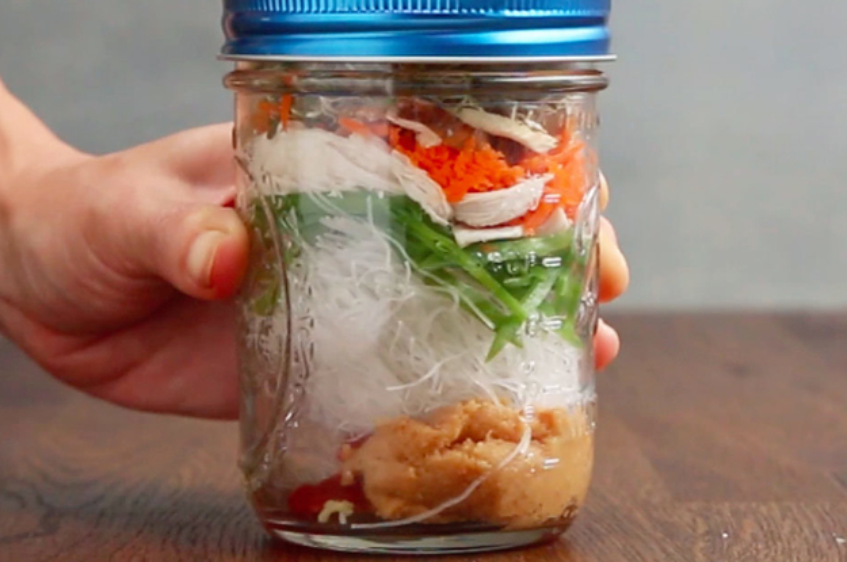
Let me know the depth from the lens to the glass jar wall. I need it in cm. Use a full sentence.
The glass jar wall is at a depth of 48.5 cm.
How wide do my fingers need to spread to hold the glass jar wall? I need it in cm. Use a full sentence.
The estimated width of the glass jar wall is 8.0 cm.
